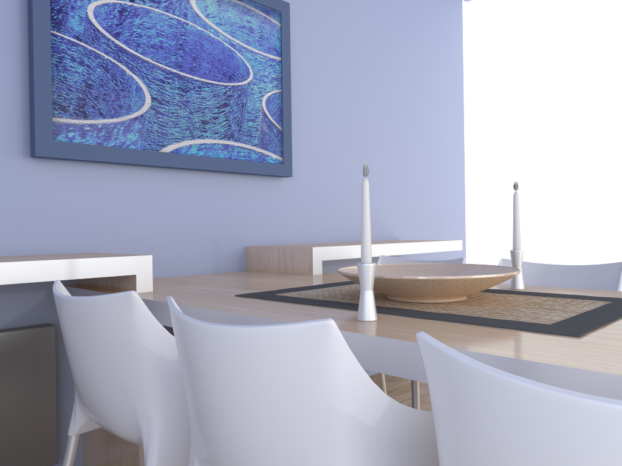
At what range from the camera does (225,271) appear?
2576mm

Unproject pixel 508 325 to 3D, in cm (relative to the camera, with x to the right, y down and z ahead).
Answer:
(39, 18, 106)

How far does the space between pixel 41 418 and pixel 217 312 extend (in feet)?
3.36

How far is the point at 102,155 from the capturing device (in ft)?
6.83

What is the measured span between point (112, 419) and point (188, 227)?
1.27 metres

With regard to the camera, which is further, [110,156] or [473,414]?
[110,156]

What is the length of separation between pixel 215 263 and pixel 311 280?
24.1 inches

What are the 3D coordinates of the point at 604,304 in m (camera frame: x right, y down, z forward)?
(0.73, 0.18, 1.34)

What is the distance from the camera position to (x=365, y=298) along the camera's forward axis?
1160 mm

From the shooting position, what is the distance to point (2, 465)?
1818 mm

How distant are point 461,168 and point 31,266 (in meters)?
3.35

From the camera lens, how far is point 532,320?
1122 millimetres

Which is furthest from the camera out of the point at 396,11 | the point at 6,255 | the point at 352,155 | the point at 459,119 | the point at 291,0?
the point at 459,119

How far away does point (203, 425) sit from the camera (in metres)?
0.94

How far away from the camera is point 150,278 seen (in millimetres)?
1797

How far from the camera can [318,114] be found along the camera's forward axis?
9.99 feet

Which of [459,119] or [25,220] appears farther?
[459,119]

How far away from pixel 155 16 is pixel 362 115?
1456 millimetres

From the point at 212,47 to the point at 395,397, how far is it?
6.62 ft

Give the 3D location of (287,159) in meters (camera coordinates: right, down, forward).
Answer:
(-0.12, -0.38, 2.77)

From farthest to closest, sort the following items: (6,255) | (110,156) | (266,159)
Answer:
(266,159)
(110,156)
(6,255)

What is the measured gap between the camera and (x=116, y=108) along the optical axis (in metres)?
2.13
